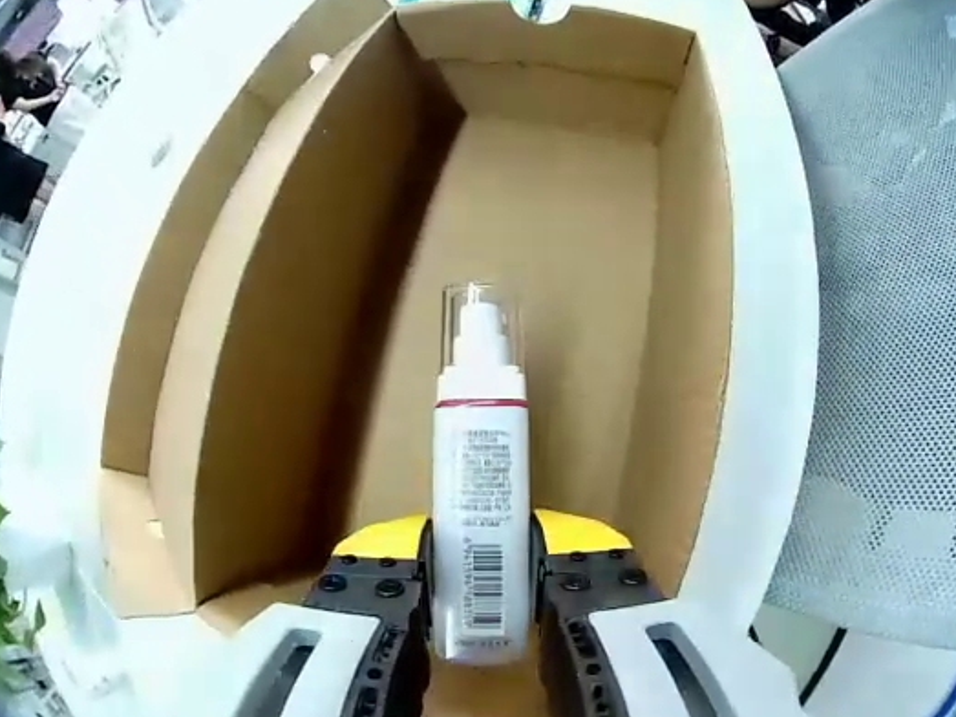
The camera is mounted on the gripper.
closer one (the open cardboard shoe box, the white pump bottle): The white pump bottle
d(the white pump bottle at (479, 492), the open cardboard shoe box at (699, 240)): 11.4 cm
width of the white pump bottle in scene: 2.7 cm
